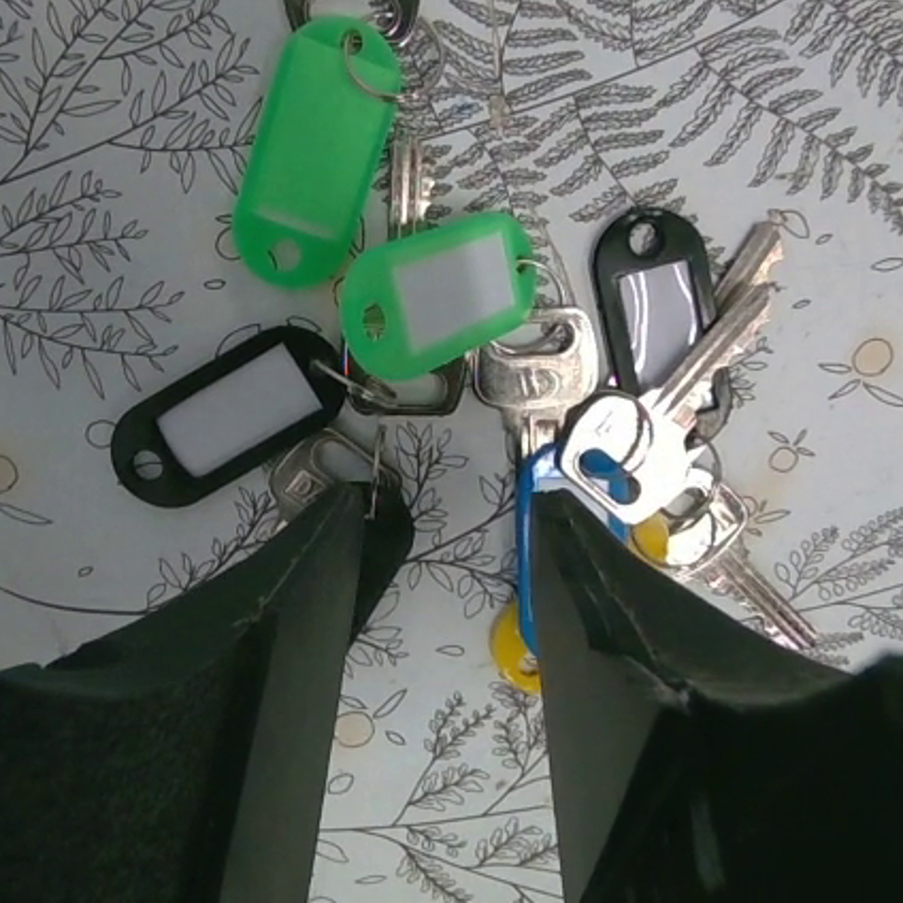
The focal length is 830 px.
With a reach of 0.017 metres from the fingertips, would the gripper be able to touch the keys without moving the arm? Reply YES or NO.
NO
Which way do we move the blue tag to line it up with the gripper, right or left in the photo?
left
